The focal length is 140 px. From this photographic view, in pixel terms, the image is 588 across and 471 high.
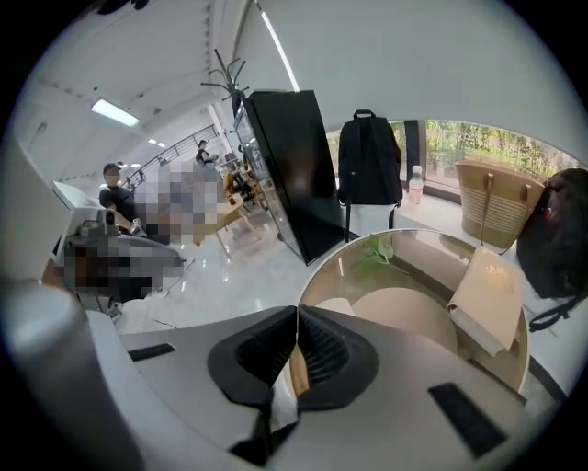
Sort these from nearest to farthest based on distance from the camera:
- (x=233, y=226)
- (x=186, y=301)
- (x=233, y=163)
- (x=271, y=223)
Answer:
(x=186, y=301), (x=271, y=223), (x=233, y=226), (x=233, y=163)

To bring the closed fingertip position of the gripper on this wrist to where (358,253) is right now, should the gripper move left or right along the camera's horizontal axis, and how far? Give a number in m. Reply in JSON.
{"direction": "right", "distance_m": 0.213}

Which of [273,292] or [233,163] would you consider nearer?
[273,292]

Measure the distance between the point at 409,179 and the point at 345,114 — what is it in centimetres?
59.1

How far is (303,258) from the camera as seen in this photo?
1.047 metres

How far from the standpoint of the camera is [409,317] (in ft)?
1.316

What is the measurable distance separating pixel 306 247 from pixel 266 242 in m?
0.702

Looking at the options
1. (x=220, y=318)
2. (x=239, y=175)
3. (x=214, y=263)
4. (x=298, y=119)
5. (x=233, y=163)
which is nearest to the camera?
(x=298, y=119)

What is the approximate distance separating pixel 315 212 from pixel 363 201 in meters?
0.315

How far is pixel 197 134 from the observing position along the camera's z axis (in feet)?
11.011

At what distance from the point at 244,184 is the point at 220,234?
4.158ft

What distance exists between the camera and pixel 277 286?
40.25 inches

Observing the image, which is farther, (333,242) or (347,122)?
(333,242)

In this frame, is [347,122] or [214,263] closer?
[347,122]

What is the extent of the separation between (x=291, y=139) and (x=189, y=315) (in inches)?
64.41

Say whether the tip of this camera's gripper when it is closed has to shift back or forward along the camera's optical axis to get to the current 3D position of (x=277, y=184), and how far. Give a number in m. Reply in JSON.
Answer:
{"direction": "forward", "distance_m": 0.617}

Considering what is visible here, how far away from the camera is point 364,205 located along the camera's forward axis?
31.41 inches

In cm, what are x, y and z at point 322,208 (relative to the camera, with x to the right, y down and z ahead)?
(17.8, -20.0, 93.4)

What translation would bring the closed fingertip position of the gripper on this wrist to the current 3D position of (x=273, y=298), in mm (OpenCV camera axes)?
(-157, 386, 838)

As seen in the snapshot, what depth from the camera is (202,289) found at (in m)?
1.262

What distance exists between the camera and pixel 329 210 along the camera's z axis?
3.205 feet

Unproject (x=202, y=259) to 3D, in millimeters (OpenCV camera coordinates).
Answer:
(-1343, 321, 1764)

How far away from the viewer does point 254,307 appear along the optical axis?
926 millimetres

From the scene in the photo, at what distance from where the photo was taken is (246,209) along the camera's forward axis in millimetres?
2817

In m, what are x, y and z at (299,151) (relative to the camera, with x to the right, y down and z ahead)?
(0.016, -0.476, 0.695)

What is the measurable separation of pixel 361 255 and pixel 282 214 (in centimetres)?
60.1

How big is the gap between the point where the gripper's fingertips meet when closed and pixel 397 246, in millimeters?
441
